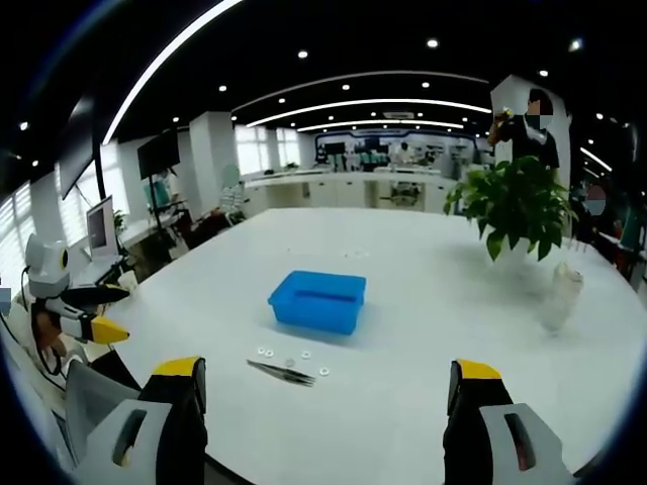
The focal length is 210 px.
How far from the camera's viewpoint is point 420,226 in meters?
0.823

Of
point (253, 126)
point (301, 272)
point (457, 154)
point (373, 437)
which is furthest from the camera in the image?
point (253, 126)

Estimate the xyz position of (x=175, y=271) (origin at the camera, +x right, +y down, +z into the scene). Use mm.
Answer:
(-548, 42, 638)

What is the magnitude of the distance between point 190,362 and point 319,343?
284 mm

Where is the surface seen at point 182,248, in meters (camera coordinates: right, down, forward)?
(-1.679, -0.137, 2.093)

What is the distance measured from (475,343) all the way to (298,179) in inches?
129.69

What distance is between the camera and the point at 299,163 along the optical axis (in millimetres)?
5652

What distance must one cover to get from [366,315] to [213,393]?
12.15 inches

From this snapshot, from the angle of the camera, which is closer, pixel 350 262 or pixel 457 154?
pixel 350 262

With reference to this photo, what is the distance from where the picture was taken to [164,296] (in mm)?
495

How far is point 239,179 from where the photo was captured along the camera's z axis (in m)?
2.142

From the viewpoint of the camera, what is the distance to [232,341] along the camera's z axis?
0.355 metres

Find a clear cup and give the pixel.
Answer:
[561, 288]

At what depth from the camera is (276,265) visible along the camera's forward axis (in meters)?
0.615

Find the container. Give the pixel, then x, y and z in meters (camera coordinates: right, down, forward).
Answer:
(315, 299), at (-0.023, 0.085, 0.453)

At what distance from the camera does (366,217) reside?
38.25 inches

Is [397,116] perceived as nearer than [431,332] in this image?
No

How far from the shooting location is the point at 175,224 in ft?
6.501

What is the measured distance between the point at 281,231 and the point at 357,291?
0.550 m
